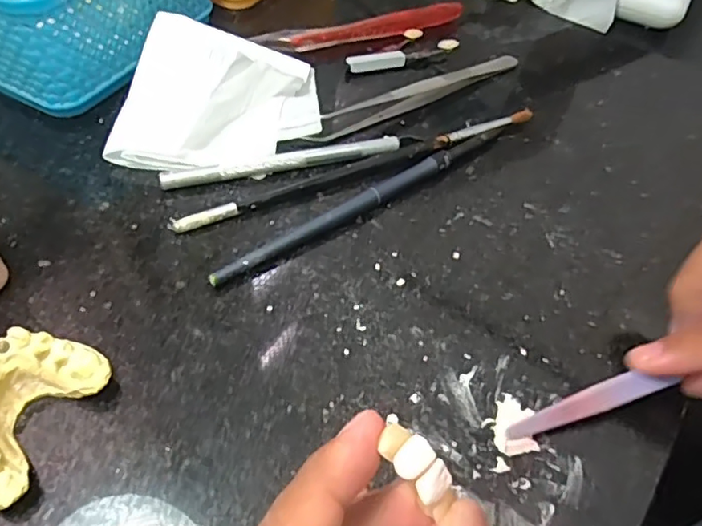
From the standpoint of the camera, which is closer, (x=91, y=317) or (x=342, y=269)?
(x=91, y=317)

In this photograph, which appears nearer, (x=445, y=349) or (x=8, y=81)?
(x=445, y=349)

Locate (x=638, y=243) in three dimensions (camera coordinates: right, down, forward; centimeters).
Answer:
(12.8, -0.9, 26.9)

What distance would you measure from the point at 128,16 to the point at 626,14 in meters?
0.333

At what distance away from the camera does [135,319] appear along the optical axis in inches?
8.71

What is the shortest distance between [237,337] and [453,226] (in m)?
0.110

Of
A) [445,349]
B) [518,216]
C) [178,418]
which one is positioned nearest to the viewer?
[178,418]

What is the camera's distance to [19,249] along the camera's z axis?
236mm

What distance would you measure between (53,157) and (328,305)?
0.503ft

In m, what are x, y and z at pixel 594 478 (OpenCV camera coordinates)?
(0.082, 0.073, 0.203)

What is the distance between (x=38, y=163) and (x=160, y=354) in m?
0.123

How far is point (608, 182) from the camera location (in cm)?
29.2

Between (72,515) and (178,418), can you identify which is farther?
(178,418)

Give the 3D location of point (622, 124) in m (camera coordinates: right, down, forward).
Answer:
(0.142, -0.073, 0.317)

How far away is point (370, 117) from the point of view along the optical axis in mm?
303

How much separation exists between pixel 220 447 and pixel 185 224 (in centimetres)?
9.8

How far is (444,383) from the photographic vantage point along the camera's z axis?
0.219 metres

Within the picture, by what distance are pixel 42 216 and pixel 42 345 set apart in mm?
83

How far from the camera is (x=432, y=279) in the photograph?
24.7 cm

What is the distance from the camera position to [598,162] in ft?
0.984

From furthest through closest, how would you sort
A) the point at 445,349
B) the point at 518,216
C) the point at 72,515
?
the point at 518,216, the point at 445,349, the point at 72,515

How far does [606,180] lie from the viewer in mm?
293

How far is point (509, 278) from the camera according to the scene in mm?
250
